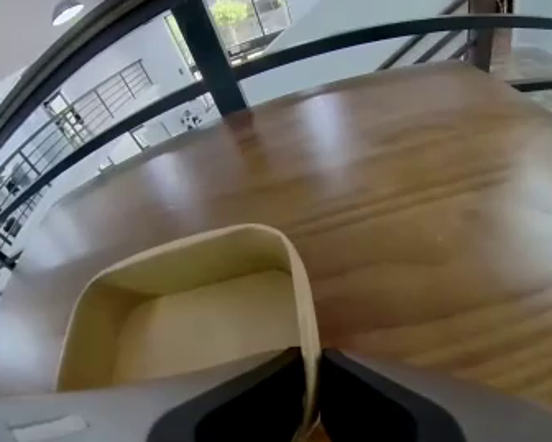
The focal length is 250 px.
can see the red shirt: No.
the spot at [442, 137] distance from lens: 0.223 meters.
the container seen at [189, 308] distance to camera: 0.172 meters.
